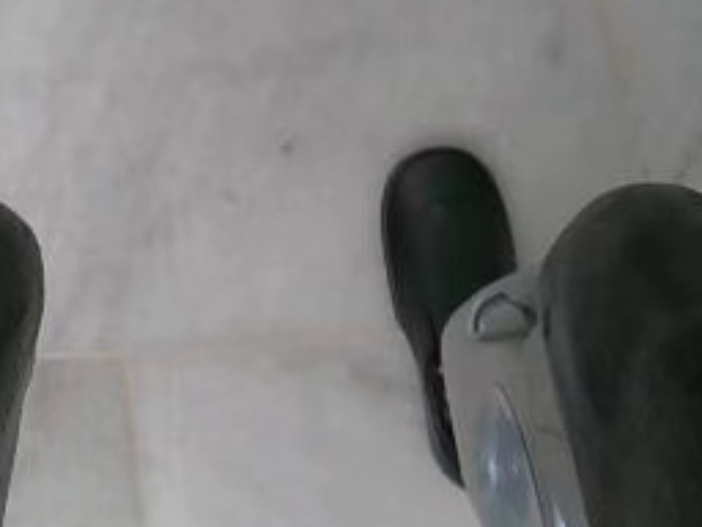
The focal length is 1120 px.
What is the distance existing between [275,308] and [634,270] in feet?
1.793

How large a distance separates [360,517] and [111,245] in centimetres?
21.2

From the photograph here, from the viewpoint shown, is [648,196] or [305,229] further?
[305,229]

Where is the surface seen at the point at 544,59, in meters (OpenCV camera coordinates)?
(0.103, -0.111, 0.616)

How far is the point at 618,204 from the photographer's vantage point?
0.103 m

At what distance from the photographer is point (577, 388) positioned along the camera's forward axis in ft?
0.329

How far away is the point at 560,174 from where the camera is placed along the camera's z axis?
627 mm

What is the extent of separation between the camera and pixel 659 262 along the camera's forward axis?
0.303ft

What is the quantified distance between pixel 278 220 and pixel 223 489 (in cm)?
16.1

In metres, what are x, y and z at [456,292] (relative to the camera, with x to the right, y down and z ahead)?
(0.054, 0.015, 0.596)

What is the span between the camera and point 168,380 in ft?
2.096

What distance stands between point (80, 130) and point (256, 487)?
229mm

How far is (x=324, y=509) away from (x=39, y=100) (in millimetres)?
286

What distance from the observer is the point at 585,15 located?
0.612 meters

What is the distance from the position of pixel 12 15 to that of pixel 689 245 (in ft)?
1.881

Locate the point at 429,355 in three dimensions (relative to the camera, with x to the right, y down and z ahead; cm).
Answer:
(4.1, 4.9, 61.8)

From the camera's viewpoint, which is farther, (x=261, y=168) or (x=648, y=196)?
(x=261, y=168)

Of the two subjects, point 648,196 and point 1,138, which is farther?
point 1,138

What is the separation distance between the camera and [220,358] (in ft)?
2.093

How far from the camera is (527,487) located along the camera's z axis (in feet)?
1.127

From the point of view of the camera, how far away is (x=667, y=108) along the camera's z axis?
0.621 metres
